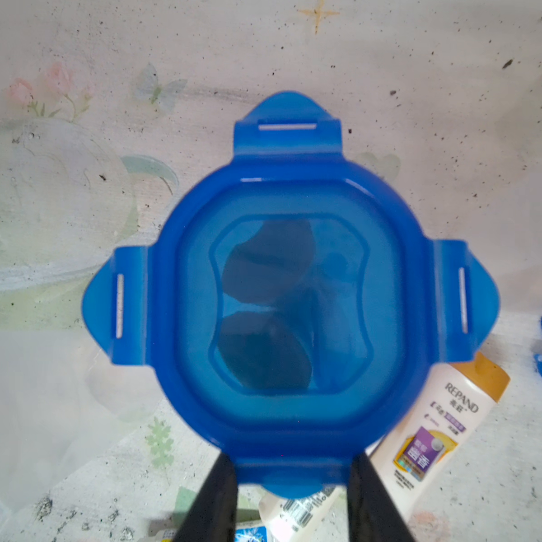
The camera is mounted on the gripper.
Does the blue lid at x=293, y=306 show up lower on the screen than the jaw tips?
no
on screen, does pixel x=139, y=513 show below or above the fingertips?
below
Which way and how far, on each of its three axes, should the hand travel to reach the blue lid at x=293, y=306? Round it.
right: 0 cm / up: 4 cm / forward: 2 cm
